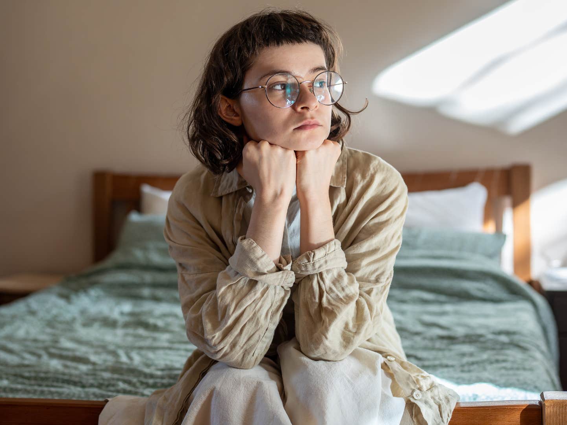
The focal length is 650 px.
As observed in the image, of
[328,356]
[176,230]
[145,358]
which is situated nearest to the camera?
[328,356]

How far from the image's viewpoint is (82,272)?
2.74 m

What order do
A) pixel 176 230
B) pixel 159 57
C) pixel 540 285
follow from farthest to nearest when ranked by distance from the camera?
1. pixel 159 57
2. pixel 540 285
3. pixel 176 230

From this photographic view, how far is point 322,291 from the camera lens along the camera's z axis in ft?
3.58

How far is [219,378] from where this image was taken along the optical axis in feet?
3.36

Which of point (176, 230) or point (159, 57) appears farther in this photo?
point (159, 57)

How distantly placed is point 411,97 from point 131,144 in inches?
52.2

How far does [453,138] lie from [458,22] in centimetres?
49

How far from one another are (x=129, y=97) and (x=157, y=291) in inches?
42.0

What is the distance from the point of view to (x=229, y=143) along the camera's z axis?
1.26m

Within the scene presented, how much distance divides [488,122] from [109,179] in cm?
174

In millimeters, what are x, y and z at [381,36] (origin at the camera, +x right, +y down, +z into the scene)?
(426, -767, 2813)

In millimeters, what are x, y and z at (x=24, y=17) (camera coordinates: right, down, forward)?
(-1257, -949, 3134)

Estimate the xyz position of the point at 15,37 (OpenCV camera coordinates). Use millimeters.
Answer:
(-1310, -854, 3152)

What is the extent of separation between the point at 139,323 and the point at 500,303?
1.23 m

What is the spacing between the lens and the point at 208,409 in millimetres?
1005

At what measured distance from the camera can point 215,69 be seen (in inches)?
47.5

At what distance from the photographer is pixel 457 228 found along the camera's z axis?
102 inches

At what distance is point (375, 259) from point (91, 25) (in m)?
2.40

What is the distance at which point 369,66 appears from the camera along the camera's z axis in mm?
2832

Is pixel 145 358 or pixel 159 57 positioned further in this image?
pixel 159 57

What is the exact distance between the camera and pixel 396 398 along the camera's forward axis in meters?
1.03

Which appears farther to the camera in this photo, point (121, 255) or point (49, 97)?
point (49, 97)
